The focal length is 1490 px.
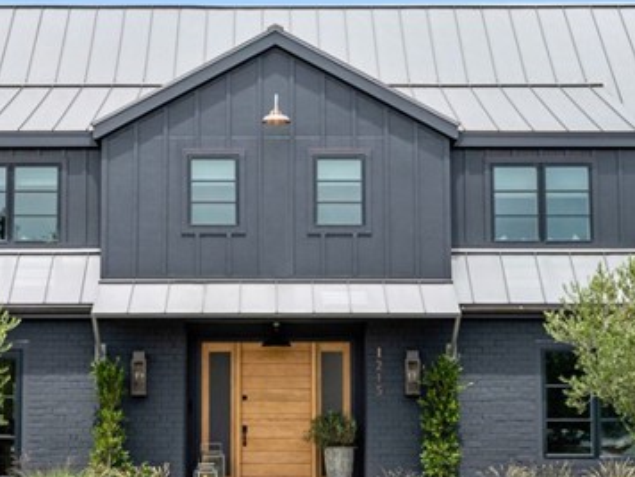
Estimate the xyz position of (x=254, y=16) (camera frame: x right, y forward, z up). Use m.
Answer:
(-1.30, 30.61, 4.56)

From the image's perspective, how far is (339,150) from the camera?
2303 cm

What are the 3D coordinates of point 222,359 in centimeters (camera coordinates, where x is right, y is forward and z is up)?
(-149, 2337, -190)

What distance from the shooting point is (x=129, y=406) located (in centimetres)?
2248

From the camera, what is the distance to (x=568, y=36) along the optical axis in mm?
29542

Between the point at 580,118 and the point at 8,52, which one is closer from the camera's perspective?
the point at 580,118

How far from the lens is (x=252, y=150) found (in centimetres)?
2305

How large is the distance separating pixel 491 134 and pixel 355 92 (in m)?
2.30

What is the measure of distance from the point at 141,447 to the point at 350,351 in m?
3.54

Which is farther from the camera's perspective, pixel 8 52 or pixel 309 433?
pixel 8 52

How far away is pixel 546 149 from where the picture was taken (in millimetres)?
23916

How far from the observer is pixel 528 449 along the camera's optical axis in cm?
2247

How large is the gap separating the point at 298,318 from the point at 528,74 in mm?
8979

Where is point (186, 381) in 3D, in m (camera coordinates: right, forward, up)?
(-2.00, 22.81, -2.18)

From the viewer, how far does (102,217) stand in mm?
22983

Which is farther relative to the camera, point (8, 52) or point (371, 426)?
point (8, 52)

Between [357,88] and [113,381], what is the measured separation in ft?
19.2

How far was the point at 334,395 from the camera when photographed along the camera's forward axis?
23.3 metres

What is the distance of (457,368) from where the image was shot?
2230cm

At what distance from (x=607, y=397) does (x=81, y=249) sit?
10394 millimetres

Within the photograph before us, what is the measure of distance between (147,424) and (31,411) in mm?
1758
